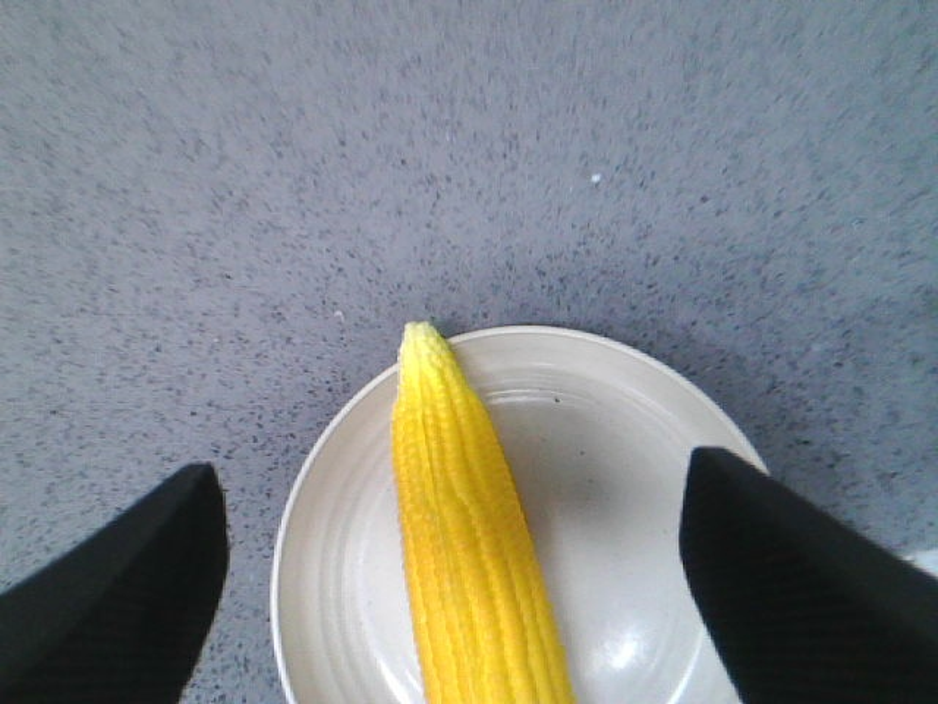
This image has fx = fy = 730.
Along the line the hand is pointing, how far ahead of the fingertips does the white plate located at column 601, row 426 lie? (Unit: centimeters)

approx. 16.0 cm

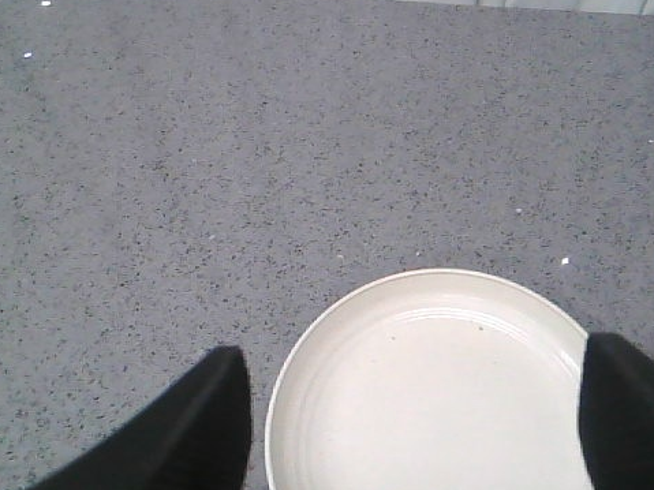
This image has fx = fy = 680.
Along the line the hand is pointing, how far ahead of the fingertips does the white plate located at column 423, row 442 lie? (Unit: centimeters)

approx. 20.0 cm

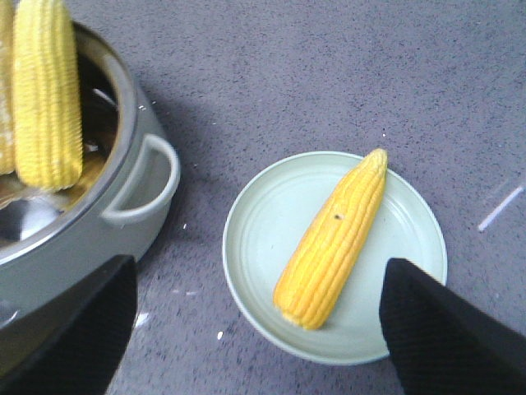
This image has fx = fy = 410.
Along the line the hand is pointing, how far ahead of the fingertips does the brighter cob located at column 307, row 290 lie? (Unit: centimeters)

approx. 16.9 cm

